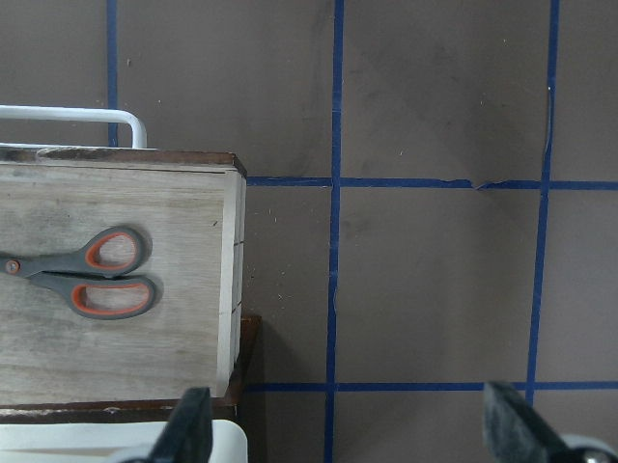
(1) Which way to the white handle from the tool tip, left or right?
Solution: left
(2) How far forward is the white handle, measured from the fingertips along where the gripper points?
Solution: 8.1 in
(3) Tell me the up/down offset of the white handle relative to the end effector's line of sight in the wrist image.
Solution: up by 5.0 in
